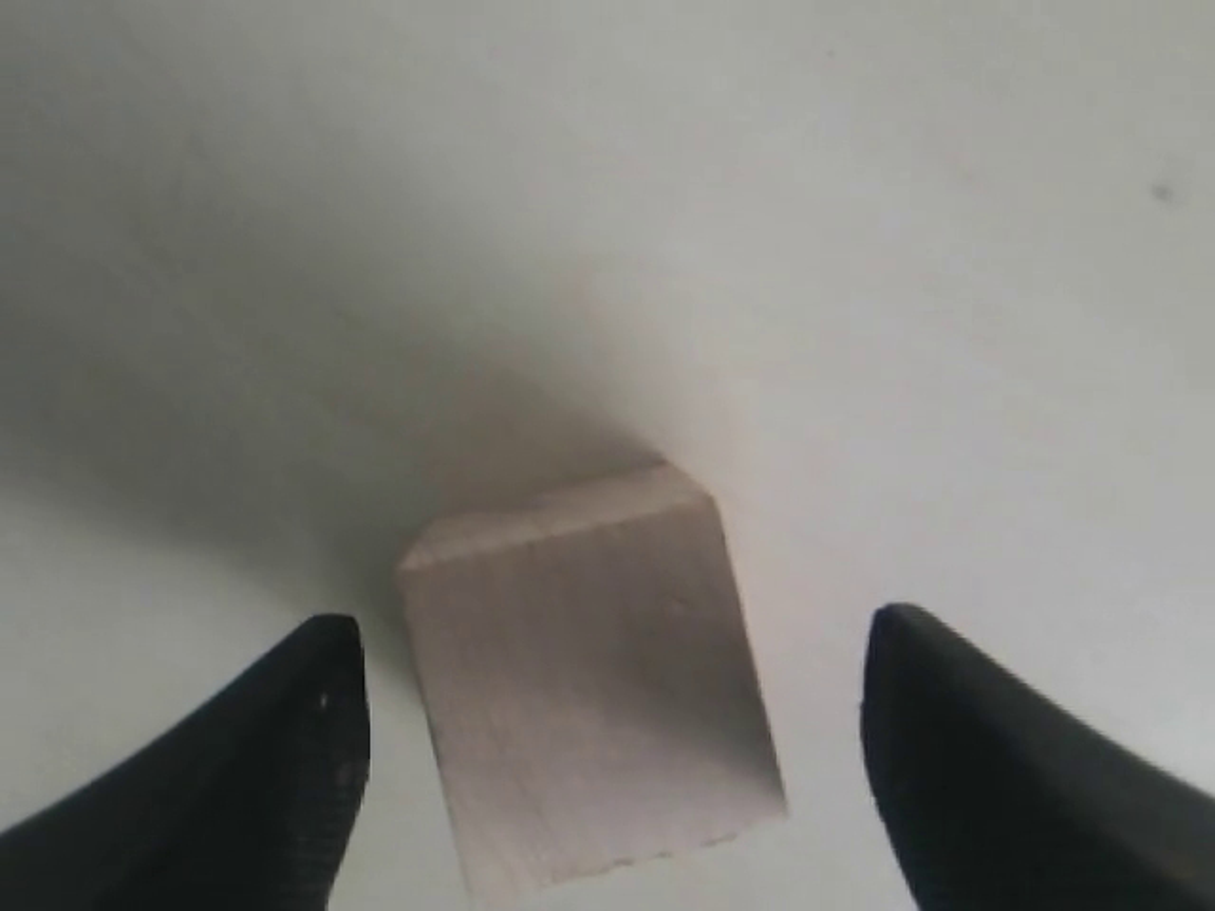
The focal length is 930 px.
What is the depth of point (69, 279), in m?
0.14
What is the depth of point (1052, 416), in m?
0.15
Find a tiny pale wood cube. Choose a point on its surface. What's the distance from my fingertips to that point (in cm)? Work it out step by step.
Where the fingertips would meet: pixel (615, 683), depth ≈ 12.0 cm
Tiny pale wood cube: pixel (579, 634), depth ≈ 10.8 cm
Forward = object depth - fingertip depth = 10.8 - 12.0 = -1.2 cm
Right of the fingertips ≈ -0.4 cm
Down from the fingertips ≈ -0.9 cm
Straight-line distance = √(forward² + right² + down²) = √((-1.2)² + (-0.4)² + (-0.9)²) = 1.6 cm
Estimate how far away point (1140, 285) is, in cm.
15.0
